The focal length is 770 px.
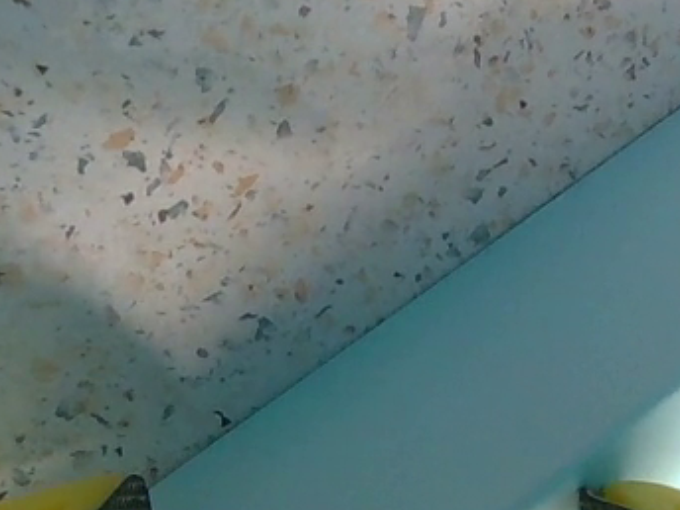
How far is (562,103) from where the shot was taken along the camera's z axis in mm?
116

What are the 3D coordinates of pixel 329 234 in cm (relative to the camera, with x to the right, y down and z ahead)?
(-0.1, -0.3, 10.8)

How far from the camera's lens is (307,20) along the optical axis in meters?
0.10

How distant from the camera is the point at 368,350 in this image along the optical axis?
113 millimetres

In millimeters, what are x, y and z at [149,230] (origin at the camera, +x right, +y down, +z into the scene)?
(-24, -3, 97)

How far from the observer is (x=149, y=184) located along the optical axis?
0.10 meters

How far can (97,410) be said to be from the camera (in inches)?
4.12

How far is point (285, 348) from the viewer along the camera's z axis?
11.3 cm

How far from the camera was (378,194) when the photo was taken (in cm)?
10.9

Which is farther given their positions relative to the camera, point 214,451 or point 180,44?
point 214,451

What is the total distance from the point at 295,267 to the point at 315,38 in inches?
1.24

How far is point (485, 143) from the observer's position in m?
0.11

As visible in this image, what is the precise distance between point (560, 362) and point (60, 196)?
0.06 meters

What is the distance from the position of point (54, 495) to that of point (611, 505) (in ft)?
0.20

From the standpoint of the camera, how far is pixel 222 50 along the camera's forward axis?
92 mm

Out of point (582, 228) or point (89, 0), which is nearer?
point (89, 0)

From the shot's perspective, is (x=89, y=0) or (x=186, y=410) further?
(x=186, y=410)

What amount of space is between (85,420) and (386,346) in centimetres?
4.2

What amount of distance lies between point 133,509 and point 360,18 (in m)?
0.07

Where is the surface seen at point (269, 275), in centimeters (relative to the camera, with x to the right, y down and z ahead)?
(-1.0, 0.3, 10.7)

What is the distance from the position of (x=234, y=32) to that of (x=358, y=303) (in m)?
0.04
